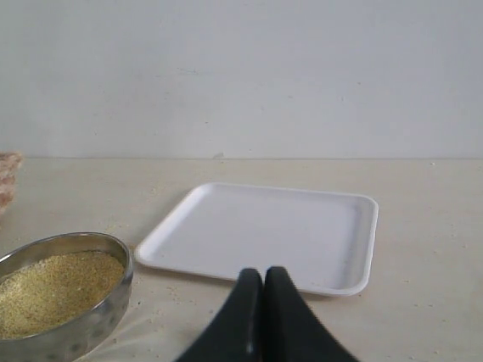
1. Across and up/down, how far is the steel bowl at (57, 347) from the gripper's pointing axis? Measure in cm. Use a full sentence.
In the gripper frame, pointing the fingers straight at the steel bowl at (57, 347) calls for a shift of 15.4 centimetres left and 15.2 centimetres down.
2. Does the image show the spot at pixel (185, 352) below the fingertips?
Yes.
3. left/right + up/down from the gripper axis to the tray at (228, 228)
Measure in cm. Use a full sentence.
The alignment correction needed for the tray at (228, 228) in the tool frame is 4.2 centimetres left and 16.1 centimetres down.
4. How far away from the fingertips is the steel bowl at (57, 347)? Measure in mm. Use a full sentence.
The gap between the jaw tips and the steel bowl at (57, 347) is about 265 millimetres.
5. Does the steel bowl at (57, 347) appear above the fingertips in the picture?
No.
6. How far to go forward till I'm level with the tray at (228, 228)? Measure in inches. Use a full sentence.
The approach-axis offset between the TCP and the tray at (228, 228) is 14.6 inches.
